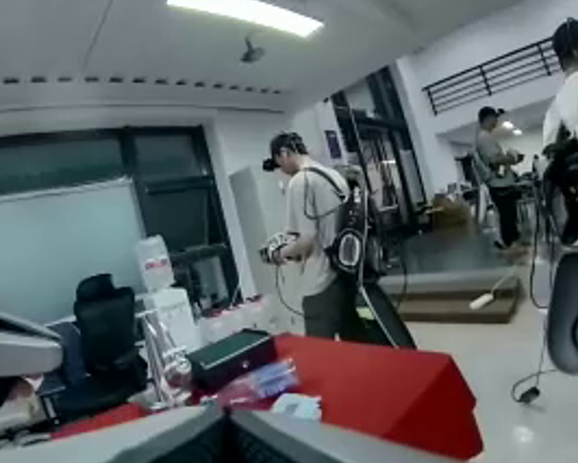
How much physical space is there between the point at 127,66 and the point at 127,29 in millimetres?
554

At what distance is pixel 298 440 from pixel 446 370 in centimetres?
73.0

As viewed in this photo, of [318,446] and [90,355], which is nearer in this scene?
[318,446]

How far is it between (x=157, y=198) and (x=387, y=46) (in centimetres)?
301.1

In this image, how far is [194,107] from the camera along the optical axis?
11.299 ft

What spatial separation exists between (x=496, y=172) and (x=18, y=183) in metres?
4.90

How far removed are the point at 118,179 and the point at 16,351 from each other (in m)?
3.37

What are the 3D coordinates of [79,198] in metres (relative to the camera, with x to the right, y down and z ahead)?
(-2.030, -0.344, 2.776)

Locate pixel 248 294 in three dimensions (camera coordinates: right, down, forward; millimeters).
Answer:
(-446, 718, 3657)

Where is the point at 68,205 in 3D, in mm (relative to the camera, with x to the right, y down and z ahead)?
(-2106, -276, 2699)

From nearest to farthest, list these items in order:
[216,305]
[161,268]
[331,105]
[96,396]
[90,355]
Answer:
[96,396] → [90,355] → [161,268] → [216,305] → [331,105]

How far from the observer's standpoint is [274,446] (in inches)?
2.93

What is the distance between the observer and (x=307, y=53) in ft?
11.16

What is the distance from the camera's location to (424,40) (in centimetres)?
318.5

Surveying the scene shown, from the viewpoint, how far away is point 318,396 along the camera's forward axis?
67.9 cm

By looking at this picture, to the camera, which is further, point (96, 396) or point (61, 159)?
point (61, 159)

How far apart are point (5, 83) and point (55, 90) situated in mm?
454

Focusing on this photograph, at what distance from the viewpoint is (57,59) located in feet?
6.76

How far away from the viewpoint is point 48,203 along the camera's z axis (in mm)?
2567

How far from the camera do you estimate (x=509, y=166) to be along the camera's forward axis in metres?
3.38

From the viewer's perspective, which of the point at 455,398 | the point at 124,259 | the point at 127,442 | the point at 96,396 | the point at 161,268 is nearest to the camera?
the point at 127,442

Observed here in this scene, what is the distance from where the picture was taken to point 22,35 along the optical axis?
162.1 centimetres

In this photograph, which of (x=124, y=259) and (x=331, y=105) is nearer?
(x=124, y=259)
